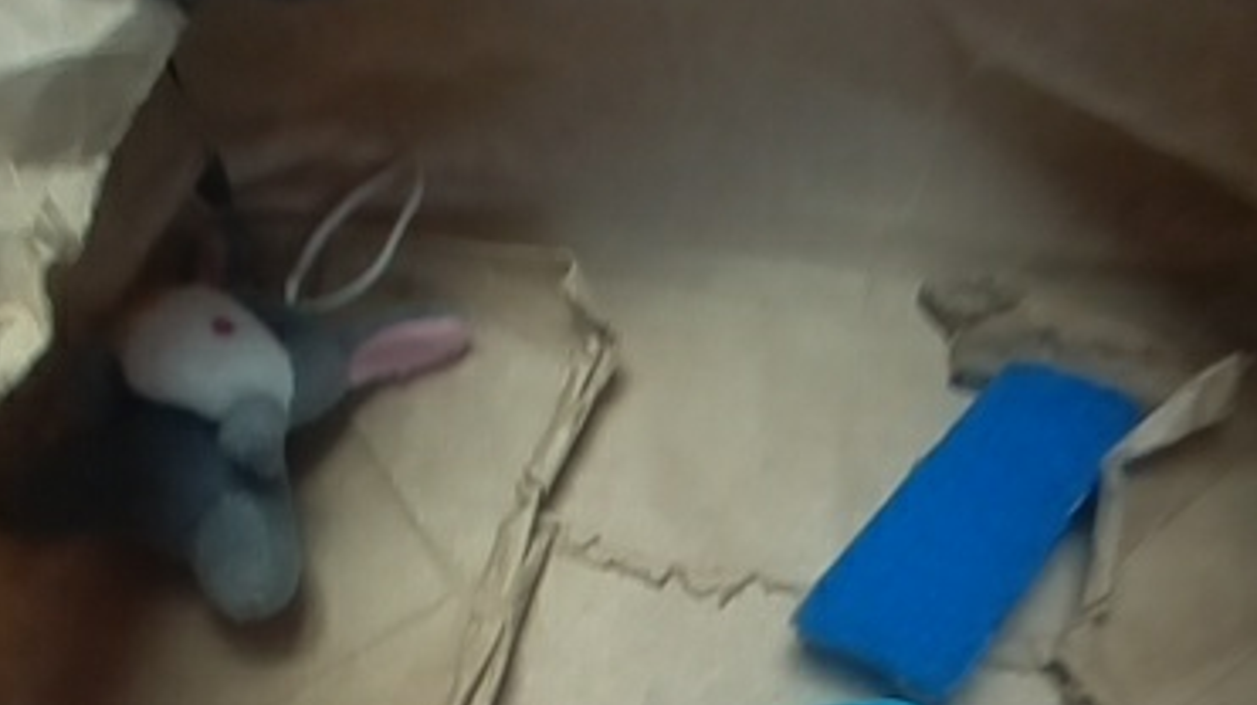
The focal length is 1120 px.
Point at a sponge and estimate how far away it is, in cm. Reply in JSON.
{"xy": [967, 530], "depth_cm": 19.5}
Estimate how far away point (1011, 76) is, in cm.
20.5
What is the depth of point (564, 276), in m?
0.233
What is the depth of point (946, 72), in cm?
20.9
